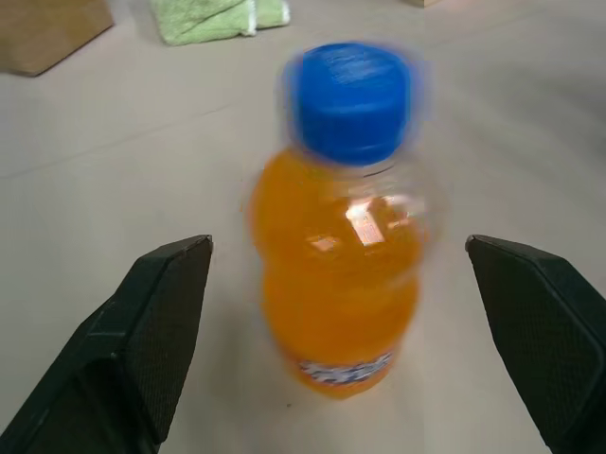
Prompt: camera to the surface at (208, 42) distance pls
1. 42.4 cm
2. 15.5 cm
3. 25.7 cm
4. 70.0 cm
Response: 1

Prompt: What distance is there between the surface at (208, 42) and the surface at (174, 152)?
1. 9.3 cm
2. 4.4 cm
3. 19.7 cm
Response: 3

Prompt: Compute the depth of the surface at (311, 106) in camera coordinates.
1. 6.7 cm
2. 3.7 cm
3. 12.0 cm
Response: 1

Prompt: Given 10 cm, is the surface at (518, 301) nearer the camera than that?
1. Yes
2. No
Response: 1

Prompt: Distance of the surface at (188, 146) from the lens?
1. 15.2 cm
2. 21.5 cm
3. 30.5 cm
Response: 3

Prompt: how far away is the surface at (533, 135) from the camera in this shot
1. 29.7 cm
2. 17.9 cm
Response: 1

